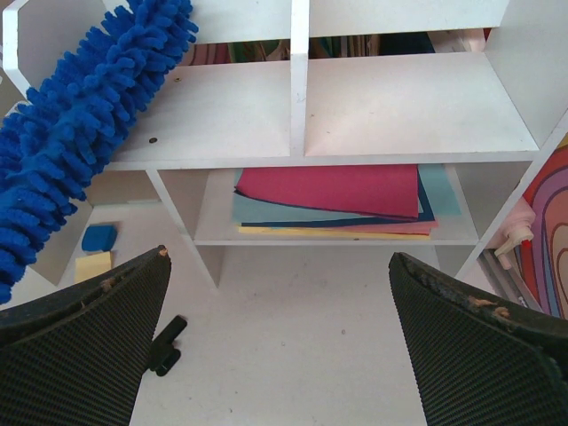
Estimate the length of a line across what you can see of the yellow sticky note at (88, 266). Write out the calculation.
Actual size: about 5.2 cm
Edge pixels: (75, 270), (111, 262)
Size in pixels = sqrt((111 - 75)^2 + (270 - 262)^2) = 37 px
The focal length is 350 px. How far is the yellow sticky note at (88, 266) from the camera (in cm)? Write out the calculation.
Distance from the camera = focal length * actual size / size in pixels = 350 * 5.2 / 37 = 49.2 cm
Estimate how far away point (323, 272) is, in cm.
49.9
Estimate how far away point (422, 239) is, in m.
0.376
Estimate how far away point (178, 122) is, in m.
0.324
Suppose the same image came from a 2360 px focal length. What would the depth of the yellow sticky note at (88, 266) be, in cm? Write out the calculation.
Distance from the camera = focal length * actual size / size in pixels = 2360 * 5.2 / 37 = 331.7 cm
